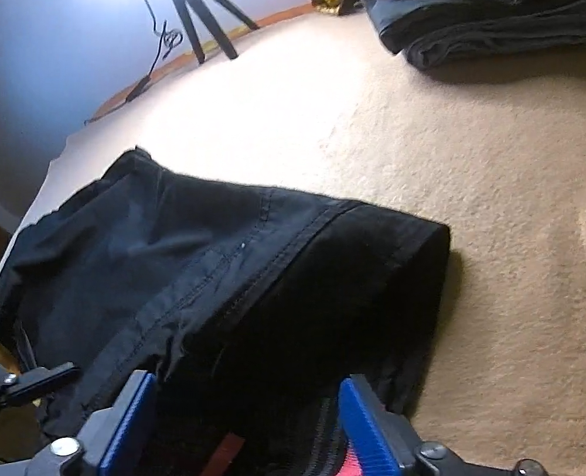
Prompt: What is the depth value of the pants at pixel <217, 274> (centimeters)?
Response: 17.3 centimetres.

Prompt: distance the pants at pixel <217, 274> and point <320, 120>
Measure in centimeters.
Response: 17.5 centimetres.

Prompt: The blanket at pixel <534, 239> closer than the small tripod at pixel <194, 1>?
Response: Yes.

